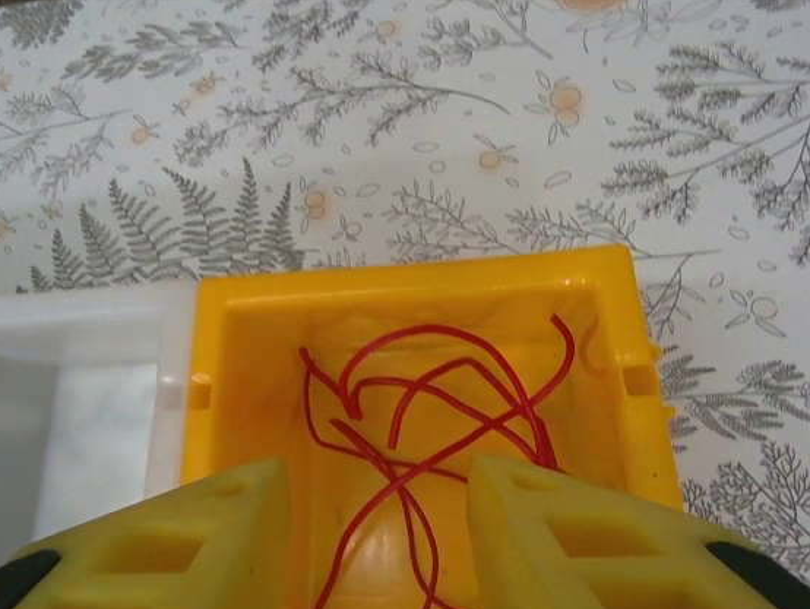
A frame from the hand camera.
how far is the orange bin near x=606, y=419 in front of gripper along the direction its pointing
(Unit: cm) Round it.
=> 5
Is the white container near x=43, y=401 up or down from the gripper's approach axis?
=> down
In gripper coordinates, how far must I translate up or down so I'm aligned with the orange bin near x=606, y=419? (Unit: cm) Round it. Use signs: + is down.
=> 3
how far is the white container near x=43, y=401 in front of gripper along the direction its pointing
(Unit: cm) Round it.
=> 13
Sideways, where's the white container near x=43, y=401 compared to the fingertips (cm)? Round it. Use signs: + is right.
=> -15
